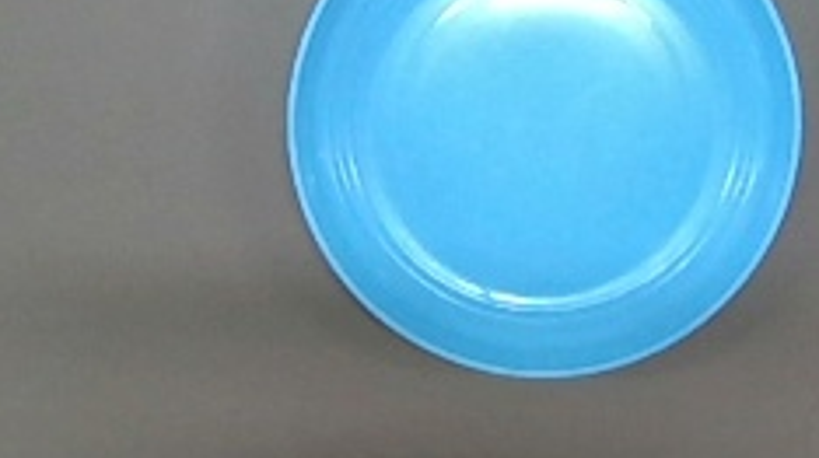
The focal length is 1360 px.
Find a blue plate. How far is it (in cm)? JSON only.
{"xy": [547, 82], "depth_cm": 54.0}
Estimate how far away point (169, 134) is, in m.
0.546
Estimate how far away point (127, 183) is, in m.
0.548
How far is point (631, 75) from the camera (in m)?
0.540
